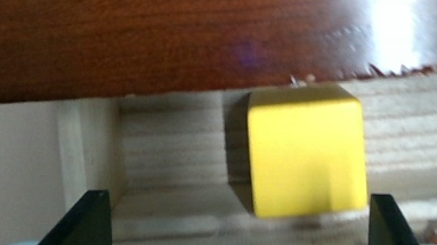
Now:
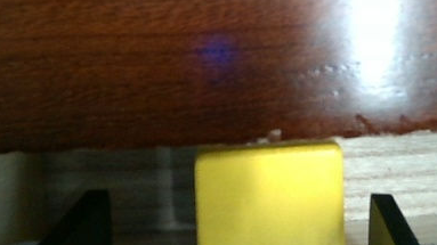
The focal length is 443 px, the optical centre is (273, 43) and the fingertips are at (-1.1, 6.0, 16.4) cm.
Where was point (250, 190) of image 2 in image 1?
[290, 136]
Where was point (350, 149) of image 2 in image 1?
[370, 113]
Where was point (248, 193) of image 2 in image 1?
[288, 138]
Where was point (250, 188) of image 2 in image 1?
[290, 134]
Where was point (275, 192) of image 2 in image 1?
[310, 137]
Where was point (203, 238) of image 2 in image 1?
[255, 174]
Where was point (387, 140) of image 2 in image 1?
[400, 103]
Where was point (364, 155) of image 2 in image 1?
[381, 117]
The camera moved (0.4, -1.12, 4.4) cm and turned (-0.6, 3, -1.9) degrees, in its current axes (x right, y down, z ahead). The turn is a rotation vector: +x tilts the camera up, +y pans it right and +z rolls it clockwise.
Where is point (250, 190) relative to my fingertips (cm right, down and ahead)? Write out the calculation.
Match in image 1: (290, 136)
Lens distortion: small
With the camera's turn undone = (290, 136) rotated by (0.6, -3, 1.9) degrees = (264, 131)
Disparity in y = 131 - 190 = -59 px
Pixels from centre = 131 - 43 = 88 px
Depth = (focal length · move down - pixels from centre · move ahead) / disparity = (443 · (-1.12) - 88 · 4.4) / (-59) = (-496.16 - 387.2) / (-59) = -883.36 / (-59) = 15.0 cm
Right of the camera = (x - centre x) · depth / focal length = (250 - 273) · 15.0 / 443 = -0.8 cm
Down from the camera = (y - centre y) · depth / focal length = (190 - 43) · 15.0 / 443 = 5.0 cm
From the fingertips = (right, down, depth) - fingertips = (-0.8, 5.0, 15.0) - (-1.1, 6.0, 16.4) = (0.3, -1.0, -1.4) cm
Between the fingers? maybe
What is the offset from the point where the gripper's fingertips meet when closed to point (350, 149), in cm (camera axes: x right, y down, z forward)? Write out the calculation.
Match in image 1: (370, 113)
Lens distortion: small
With the camera's turn undone = (370, 113) rotated by (0.6, -3, 1.9) degrees = (344, 110)
Disparity in y = 110 - 149 = -39 px
Pixels from centre = 110 - 43 = 67 px
Depth = (focal length · move down - pixels from centre · move ahead) / disparity = (443 · (-1.12) - 67 · 4.4) / (-39) = (-496.16 - 294.8) / (-39) = -790.96 / (-39) = 20.3 cm
Right of the camera = (x - centre x) · depth / focal length = (350 - 273) · 20.3 / 443 = 3.5 cm
Down from the camera = (y - centre y) · depth / focal length = (149 - 43) · 20.3 / 443 = 4.9 cm
From the fingertips = (right, down, depth) - fingertips = (3.5, 4.9, 20.3) - (-1.1, 6.0, 16.4) = (4.6, -1.1, 3.9) cm
Between the fingers? no
